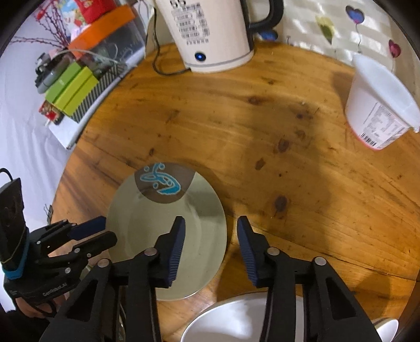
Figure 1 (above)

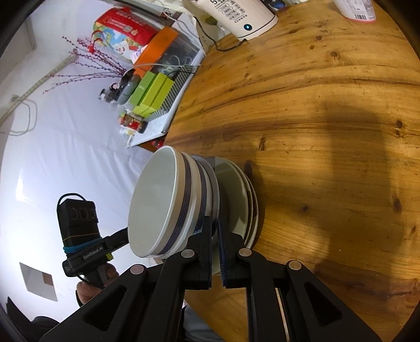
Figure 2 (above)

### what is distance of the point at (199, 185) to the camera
0.127 m

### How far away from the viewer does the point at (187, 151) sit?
0.331 m

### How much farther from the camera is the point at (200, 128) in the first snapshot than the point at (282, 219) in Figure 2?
0.058 m

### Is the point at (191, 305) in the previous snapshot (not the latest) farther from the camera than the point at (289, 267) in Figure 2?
Yes

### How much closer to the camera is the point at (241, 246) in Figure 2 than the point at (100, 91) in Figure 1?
0.271 m

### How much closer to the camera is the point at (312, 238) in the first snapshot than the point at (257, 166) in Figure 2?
0.060 m

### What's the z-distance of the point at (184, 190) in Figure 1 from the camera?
0.164 m

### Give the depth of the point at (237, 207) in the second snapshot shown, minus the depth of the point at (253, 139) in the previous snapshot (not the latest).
-0.033 m

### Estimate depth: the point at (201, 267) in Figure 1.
0.132 m

